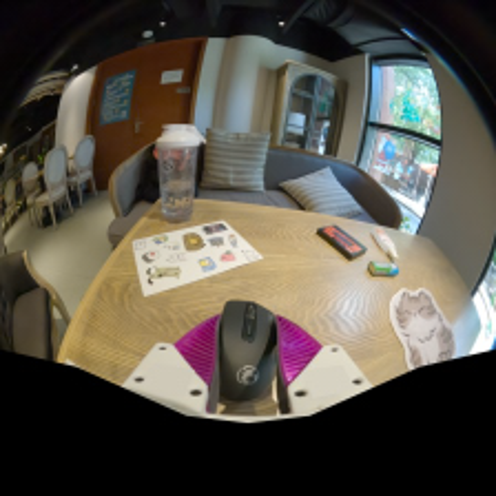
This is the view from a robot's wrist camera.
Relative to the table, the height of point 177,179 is 11.1 centimeters.
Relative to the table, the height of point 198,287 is 0.0 centimeters.
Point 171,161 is 15.0 centimeters above the table.
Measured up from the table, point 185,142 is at 19.1 centimeters.
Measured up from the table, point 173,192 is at 7.9 centimeters.
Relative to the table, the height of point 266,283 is 0.0 centimeters.
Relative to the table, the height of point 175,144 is 18.8 centimeters.
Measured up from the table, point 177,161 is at 15.0 centimeters.
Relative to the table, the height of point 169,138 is 20.0 centimeters.
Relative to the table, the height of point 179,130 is 21.5 centimeters.
